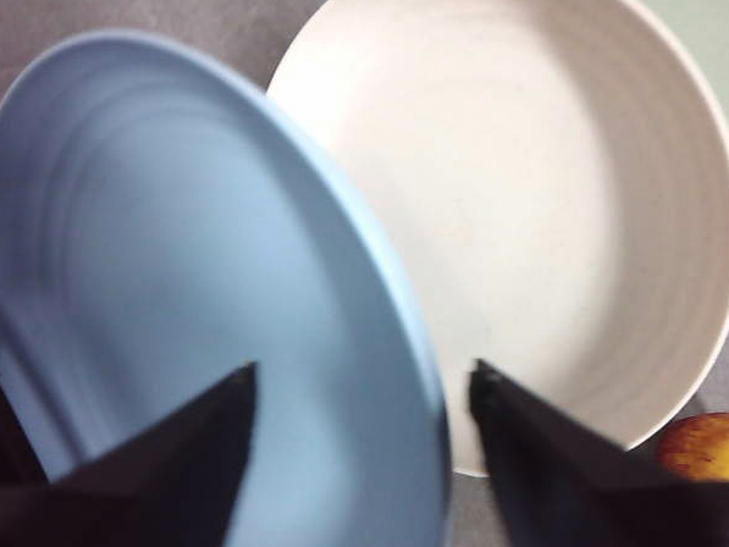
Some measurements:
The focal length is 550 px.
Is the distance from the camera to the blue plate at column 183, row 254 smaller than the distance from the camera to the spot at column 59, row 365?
Yes
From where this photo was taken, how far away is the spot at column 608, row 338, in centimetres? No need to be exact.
19 centimetres
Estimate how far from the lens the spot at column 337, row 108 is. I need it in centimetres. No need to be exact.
24 centimetres
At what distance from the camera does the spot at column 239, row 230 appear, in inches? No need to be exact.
7 inches
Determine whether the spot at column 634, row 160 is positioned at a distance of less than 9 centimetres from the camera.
No
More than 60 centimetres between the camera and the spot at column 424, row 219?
No
